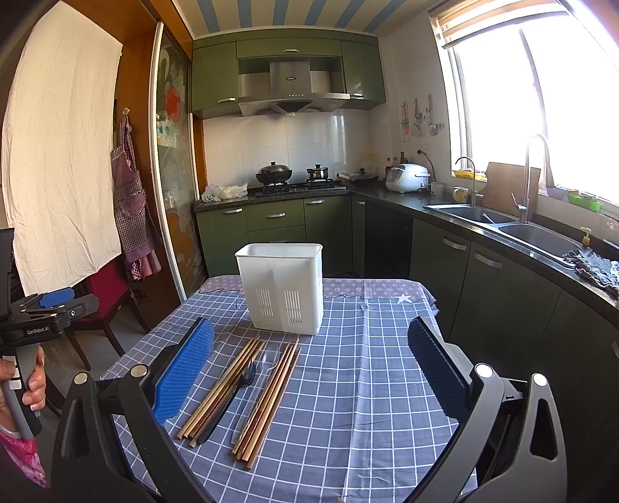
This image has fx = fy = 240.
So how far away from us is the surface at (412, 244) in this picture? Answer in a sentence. The surface at (412, 244) appears at a camera distance of 112.3 cm.
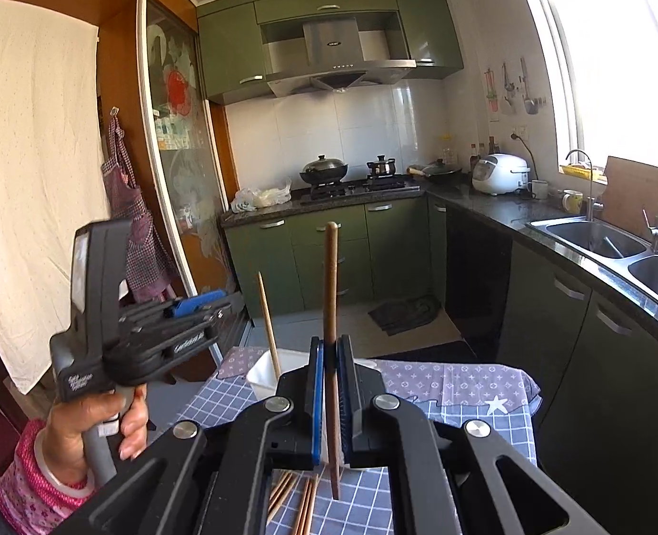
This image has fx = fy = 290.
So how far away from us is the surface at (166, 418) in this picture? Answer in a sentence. The surface at (166, 418) appears at a camera distance of 126.8 cm.
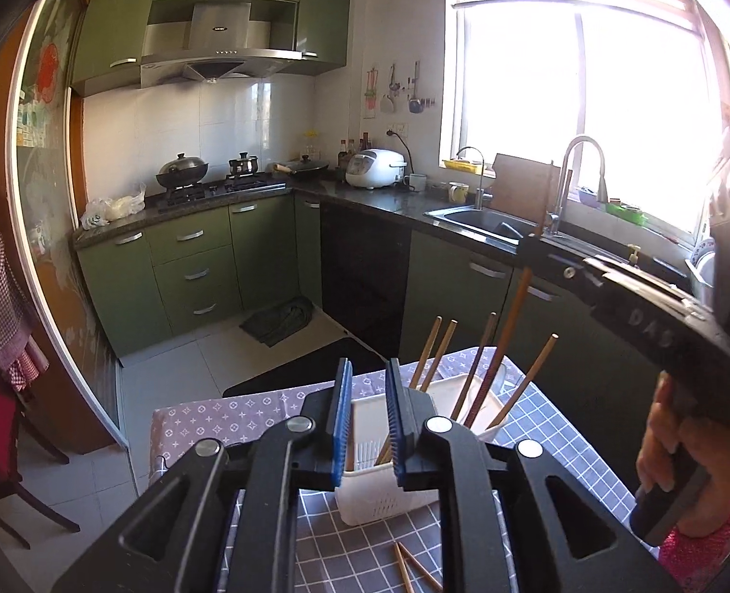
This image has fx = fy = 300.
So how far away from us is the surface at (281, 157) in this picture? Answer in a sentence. The surface at (281, 157) appears at a camera distance of 195.9 cm.
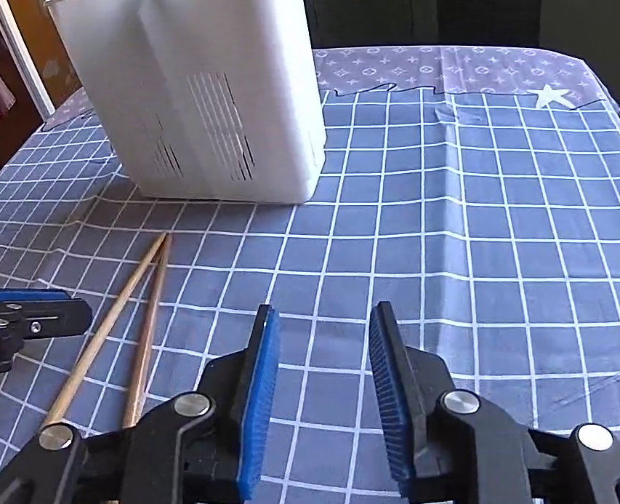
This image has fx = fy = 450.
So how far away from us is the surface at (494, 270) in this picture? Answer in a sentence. The surface at (494, 270) appears at a camera distance of 21.9 cm.
